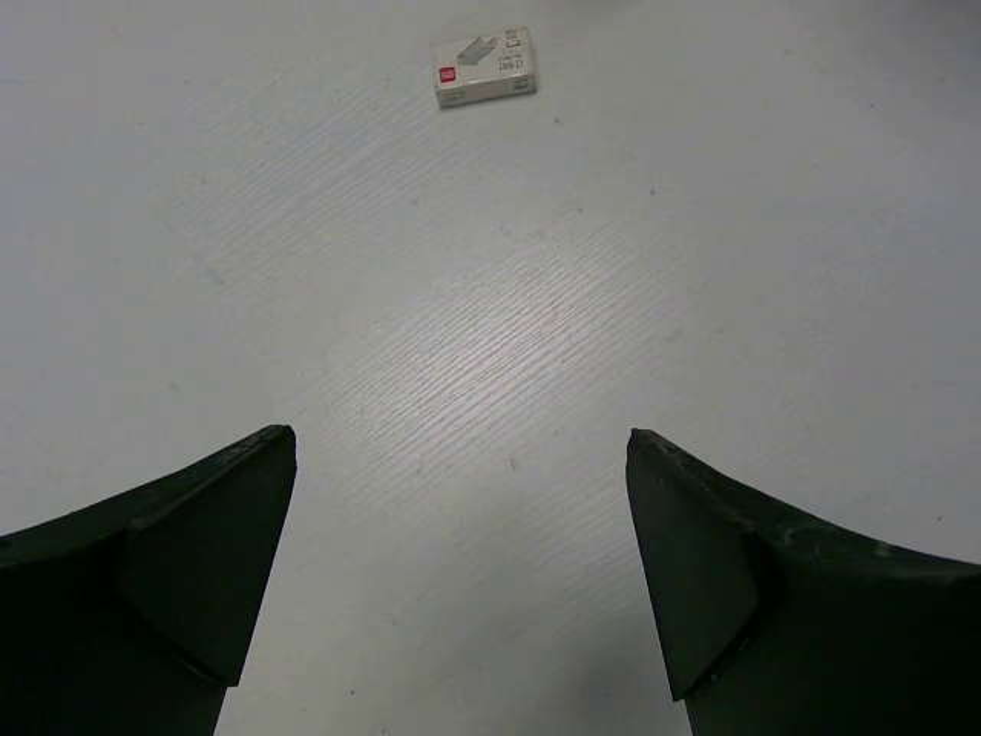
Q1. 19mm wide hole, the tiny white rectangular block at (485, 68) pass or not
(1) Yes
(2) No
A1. (2)

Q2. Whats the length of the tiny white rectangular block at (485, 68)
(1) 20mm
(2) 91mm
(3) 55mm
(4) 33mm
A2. (3)

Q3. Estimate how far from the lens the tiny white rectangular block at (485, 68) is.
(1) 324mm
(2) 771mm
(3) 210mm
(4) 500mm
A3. (1)

